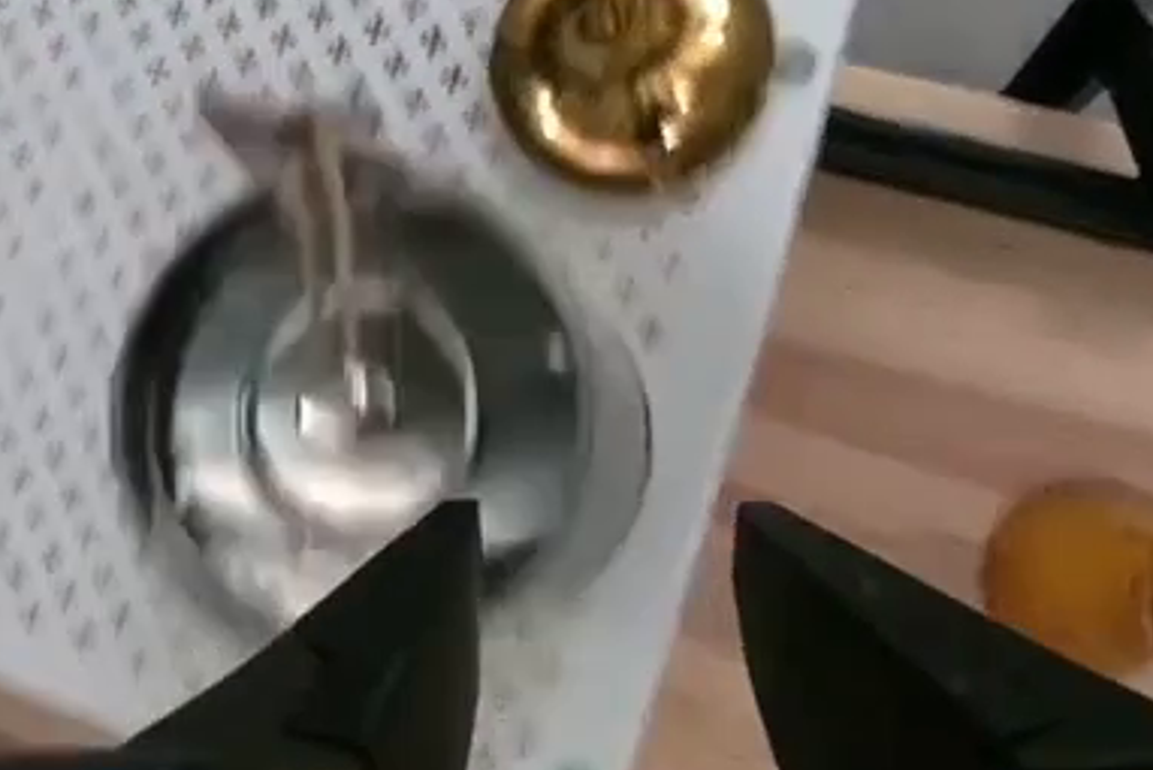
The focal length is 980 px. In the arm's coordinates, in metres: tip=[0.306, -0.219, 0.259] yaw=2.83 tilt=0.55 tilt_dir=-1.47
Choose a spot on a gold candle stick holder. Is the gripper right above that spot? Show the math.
Gold candle stick holder: pixel (629, 64)
Spot straight below the gripper: (700, 524)
Gap right in the image: about -0.012 m
Gap up in the image: about 0.101 m
Image right, in the arm's axes = (cos(yaw), sin(yaw)) = (cos(2.83), sin(2.83)) = (-0.952, 0.307)
Image up, in the arm's axes = (-sin(yaw), cos(yaw)) = (-0.307, -0.952)
Move = gap right * image right + gap up * image up = -0.012 * (-0.952, 0.307) + 0.101 * (-0.307, -0.952) = (-0.020, -0.100) m
Target = tip + move = (0.306, -0.219) + (-0.020, -0.100) = (0.286, -0.319) m
Length of the move = sqrt((-0.020)^2 + (-0.100)^2) = 0.102 m
Lined up (within 0.02 m)? 0.102 >= 0.02, so no
